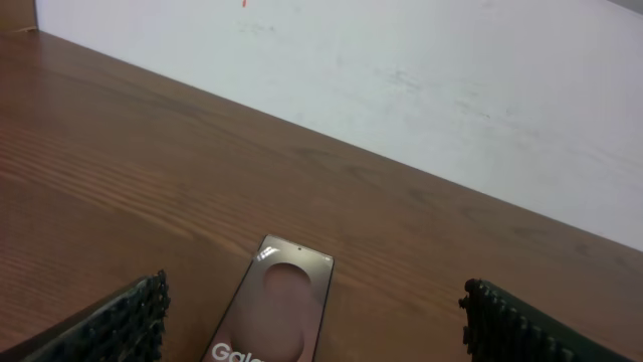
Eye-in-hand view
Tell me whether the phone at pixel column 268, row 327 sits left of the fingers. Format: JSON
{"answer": true}

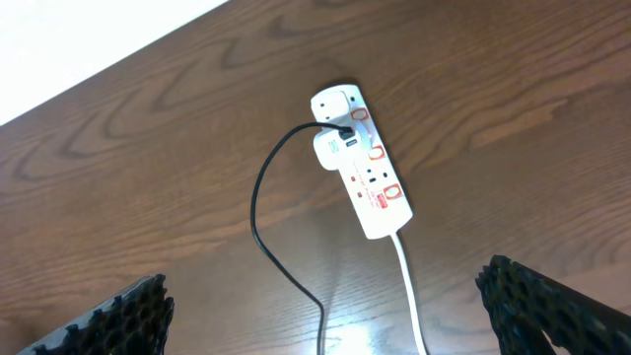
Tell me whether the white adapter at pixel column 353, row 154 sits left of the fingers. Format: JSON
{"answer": false}

